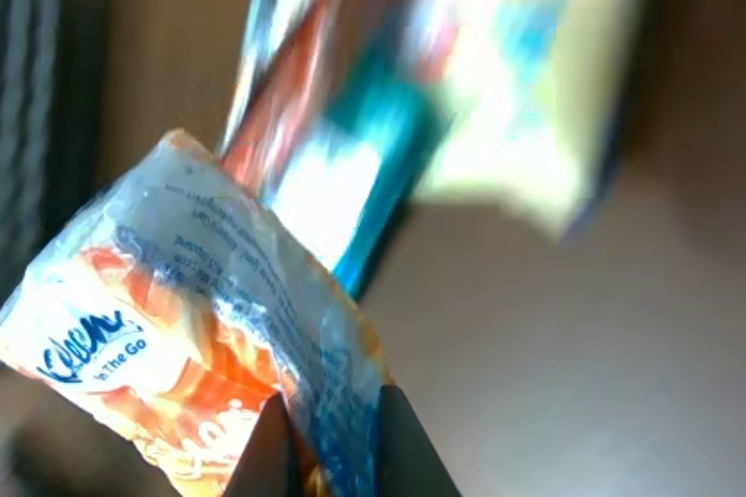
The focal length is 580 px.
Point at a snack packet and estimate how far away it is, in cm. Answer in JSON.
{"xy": [178, 315], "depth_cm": 7.9}
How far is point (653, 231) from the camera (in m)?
0.216
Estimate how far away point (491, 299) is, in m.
0.255
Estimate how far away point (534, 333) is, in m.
0.242
